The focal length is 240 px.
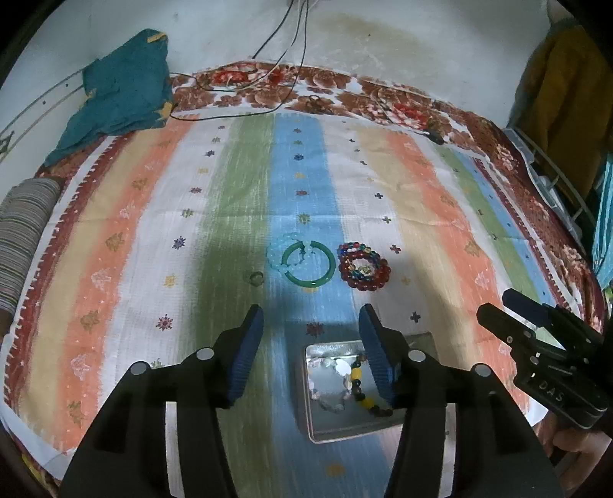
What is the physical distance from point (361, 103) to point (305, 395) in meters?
0.84

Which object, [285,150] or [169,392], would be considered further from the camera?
[285,150]

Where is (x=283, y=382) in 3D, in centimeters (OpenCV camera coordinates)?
(-2.9, 14.0, 22.6)

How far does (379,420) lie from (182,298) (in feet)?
0.91

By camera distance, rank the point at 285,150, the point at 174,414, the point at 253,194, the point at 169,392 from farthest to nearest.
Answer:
the point at 285,150 → the point at 253,194 → the point at 174,414 → the point at 169,392

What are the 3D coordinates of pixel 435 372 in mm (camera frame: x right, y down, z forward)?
(43, 41, 65)

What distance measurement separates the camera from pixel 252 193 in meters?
0.38

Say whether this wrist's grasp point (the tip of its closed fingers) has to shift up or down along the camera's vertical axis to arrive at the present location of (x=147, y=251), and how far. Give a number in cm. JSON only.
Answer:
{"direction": "up", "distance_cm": 3.7}

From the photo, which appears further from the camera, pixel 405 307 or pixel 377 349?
pixel 405 307

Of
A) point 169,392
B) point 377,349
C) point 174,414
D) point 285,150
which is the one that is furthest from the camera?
point 285,150

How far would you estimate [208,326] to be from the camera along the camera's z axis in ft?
0.81

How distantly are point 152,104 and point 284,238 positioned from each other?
0.64 m

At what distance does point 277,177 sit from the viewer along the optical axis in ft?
1.37

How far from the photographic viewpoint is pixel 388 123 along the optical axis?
0.66 meters

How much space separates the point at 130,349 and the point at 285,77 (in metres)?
0.92

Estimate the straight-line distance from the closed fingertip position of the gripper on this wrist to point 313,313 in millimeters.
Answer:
159

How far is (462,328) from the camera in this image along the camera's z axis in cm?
29.5

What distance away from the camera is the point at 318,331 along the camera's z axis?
0.894 ft

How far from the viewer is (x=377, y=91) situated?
0.71 meters

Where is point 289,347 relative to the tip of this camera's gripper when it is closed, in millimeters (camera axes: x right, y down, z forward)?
(-24, 73, 123)

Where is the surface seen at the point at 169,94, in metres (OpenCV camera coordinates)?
(-0.473, -0.530, 0.548)

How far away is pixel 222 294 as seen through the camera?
273mm

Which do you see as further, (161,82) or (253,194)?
(161,82)

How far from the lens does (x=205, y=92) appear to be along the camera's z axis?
59.6cm

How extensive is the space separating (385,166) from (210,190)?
38.0 centimetres

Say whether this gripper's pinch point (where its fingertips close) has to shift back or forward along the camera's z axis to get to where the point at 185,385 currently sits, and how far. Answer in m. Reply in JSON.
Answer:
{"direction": "back", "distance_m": 0.072}

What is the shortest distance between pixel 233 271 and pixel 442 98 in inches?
45.16
